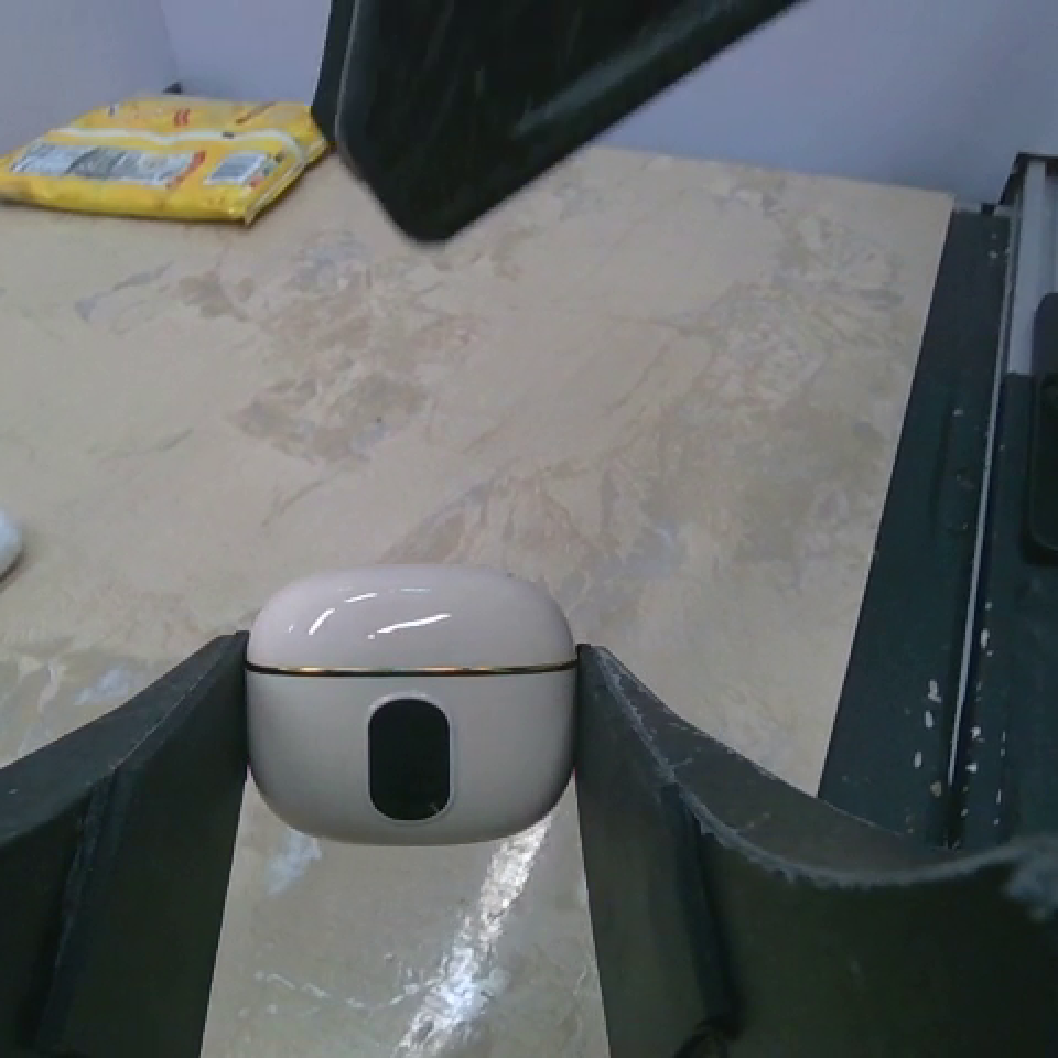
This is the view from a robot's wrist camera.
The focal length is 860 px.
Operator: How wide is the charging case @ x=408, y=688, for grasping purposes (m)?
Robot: approximately 0.050 meters
